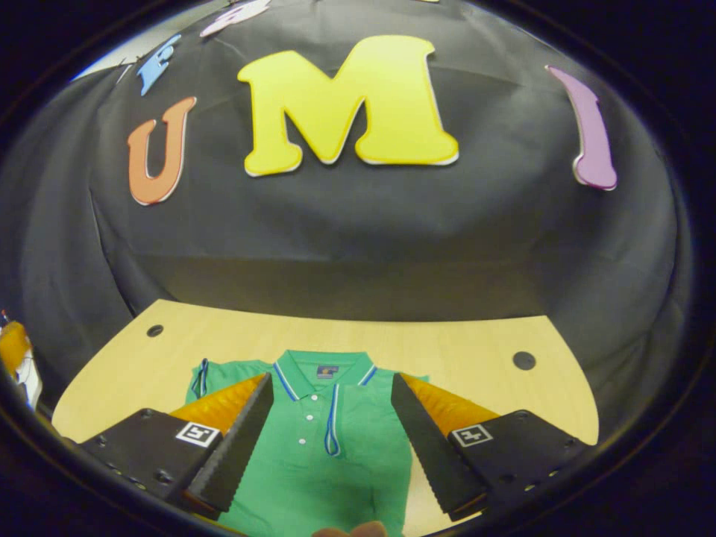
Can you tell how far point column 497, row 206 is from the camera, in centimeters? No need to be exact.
The depth is 32cm.
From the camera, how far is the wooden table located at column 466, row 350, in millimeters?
I'd say 409mm.
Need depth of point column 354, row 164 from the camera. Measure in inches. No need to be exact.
13in or so.
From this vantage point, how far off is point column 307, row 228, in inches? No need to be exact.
15in, roughly.
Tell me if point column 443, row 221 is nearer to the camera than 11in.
no
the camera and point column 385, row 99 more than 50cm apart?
no
